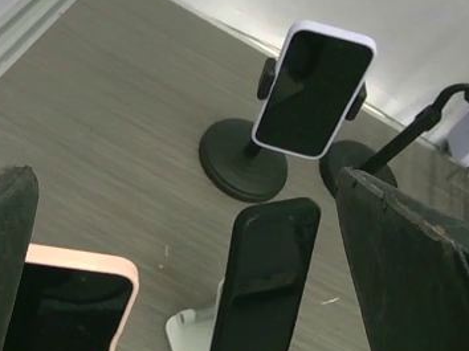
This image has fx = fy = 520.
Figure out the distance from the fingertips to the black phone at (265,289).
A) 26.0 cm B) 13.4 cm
A

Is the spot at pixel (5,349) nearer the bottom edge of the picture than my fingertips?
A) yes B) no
A

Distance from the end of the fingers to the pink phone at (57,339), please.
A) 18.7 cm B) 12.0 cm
A

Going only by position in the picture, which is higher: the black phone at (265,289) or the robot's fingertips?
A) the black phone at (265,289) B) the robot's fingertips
B

